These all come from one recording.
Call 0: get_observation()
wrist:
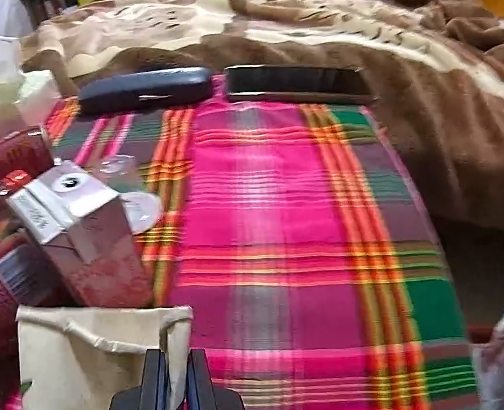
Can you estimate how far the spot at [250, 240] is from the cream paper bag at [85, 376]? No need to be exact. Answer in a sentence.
It comes to 5 inches.
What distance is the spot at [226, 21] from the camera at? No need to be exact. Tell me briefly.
Around 33 inches.
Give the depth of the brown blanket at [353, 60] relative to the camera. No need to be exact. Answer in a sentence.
It's about 22 inches away.
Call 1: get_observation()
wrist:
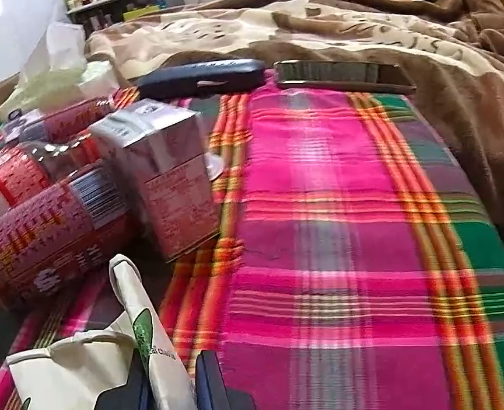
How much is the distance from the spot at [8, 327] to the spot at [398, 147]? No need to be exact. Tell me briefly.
approx 11 inches
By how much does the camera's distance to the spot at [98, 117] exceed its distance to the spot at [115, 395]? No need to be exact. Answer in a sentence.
The spot at [98, 117] is 8 inches farther back.
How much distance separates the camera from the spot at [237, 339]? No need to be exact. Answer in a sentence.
Its depth is about 5 inches.
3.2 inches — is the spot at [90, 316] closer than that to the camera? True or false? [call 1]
False
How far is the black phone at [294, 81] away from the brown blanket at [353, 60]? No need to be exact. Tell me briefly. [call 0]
Just about 10 inches.
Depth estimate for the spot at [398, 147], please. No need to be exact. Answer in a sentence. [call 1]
It's 10 inches away.
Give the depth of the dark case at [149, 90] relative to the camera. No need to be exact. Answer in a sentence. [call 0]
Its depth is about 13 inches.
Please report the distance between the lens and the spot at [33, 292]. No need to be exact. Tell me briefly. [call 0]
Close to 5 inches.
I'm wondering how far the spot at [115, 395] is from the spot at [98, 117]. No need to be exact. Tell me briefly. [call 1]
10 inches or so.
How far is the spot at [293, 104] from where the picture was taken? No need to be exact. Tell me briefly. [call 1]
Somewhere near 13 inches.
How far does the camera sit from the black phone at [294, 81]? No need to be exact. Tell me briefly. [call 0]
Close to 14 inches.
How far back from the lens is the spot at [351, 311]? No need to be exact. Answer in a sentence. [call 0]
It's 7 inches away.
